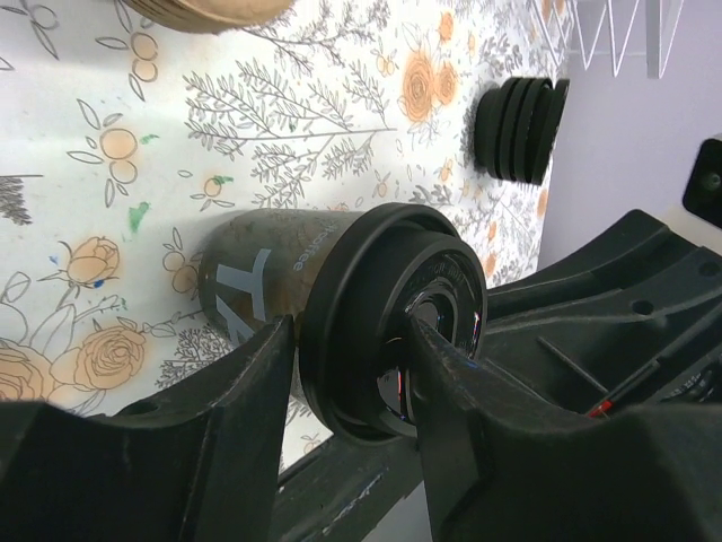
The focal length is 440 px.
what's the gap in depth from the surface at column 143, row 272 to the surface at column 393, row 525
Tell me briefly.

10.0 inches behind.

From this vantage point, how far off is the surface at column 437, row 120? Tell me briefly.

Maybe 13.2 inches.

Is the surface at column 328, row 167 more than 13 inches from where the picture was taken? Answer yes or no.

no

